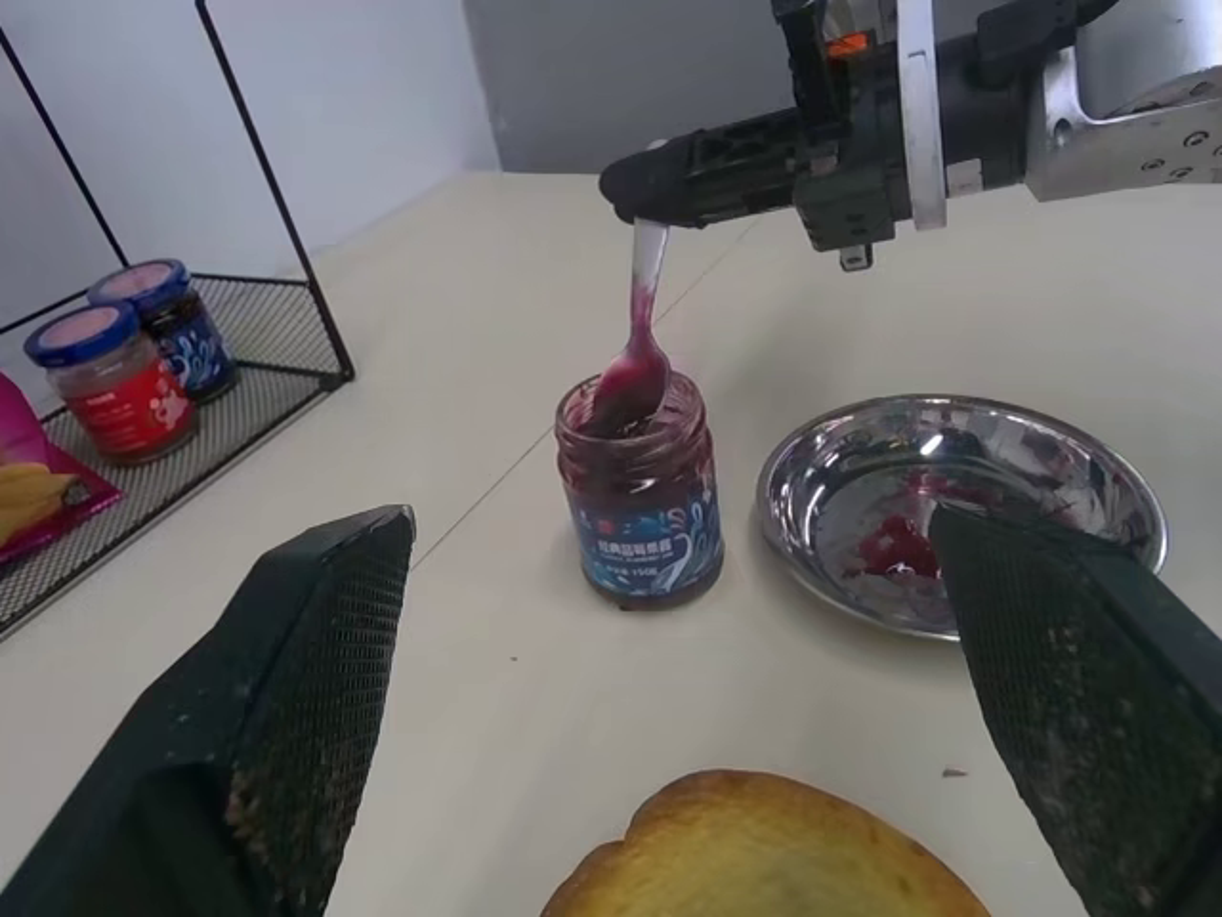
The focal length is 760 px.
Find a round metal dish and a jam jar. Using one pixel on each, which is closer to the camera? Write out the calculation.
Round metal dish: at (867, 469), depth ≈ 31.7 cm
Jam jar: at (638, 486), depth ≈ 25.2 cm
Comparison: 25.2 < 31.7
Closer: jam jar
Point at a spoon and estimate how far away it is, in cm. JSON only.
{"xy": [631, 390], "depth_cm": 25.1}
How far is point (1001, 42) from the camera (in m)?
0.197
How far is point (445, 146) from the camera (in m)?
0.826
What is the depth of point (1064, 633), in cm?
7.0
